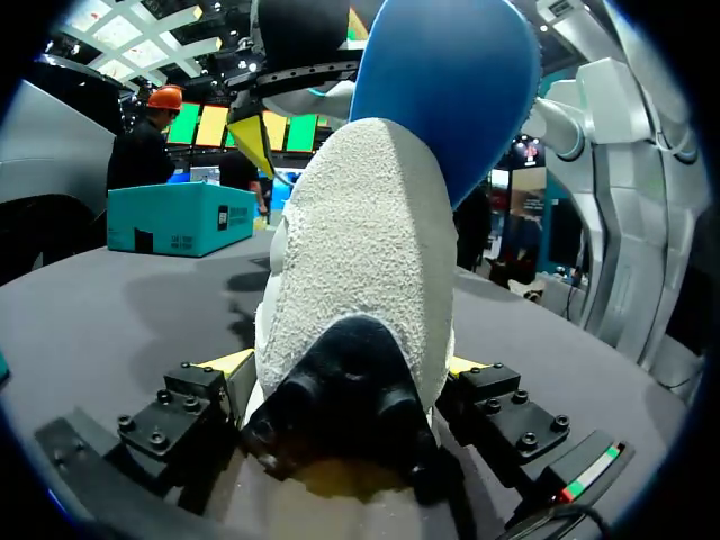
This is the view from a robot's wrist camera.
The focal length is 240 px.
The distance from the camera to the surface at (x=433, y=394) is 6.0 cm.
The Euclidean distance from the surface at (x=437, y=253) to the surface at (x=205, y=140) measures 649.7 cm.
Of the surface at (x=530, y=322) and the surface at (x=205, y=140), the lower depth value goes to the surface at (x=530, y=322).
